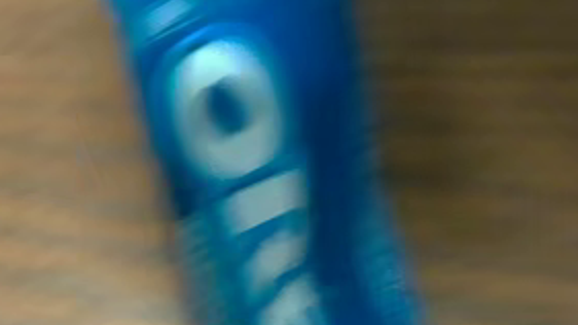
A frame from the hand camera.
Work out how far pixel (142,64) is from the camera's viewpoint.
Answer:
Roughly 16.0cm.
Estimate the distance from the camera to pixel (328,13).
Answer:
Roughly 16.0cm.
i need the depth for pixel (260,15)
Answer:
Roughly 15.2cm.
Give the depth of pixel (542,73) relative to the camera.
Answer:
Roughly 17.3cm.
distance camera pixel (360,130)
Answer:
Roughly 16.9cm.
i need the depth for pixel (130,40)
Answer:
Roughly 16.5cm.
